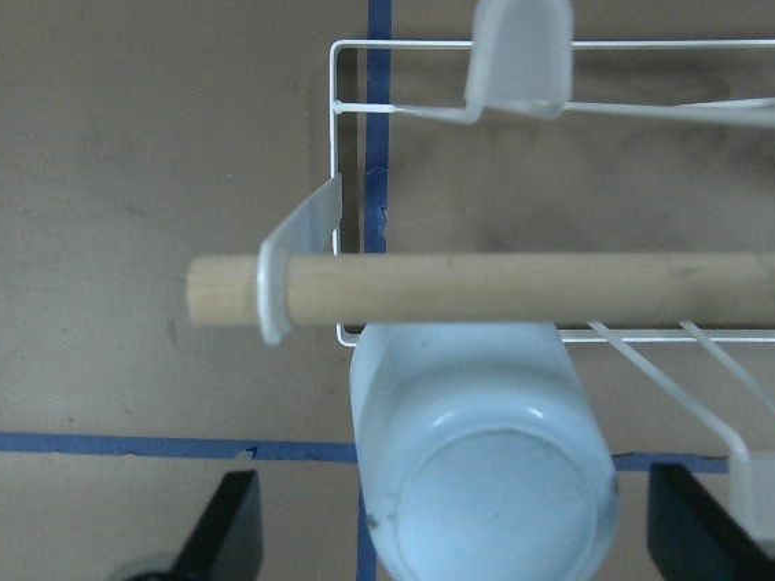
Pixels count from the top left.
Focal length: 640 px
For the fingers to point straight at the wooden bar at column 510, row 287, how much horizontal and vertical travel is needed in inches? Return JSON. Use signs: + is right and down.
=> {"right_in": 0, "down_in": -2}
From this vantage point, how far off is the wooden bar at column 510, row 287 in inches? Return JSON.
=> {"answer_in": 5}
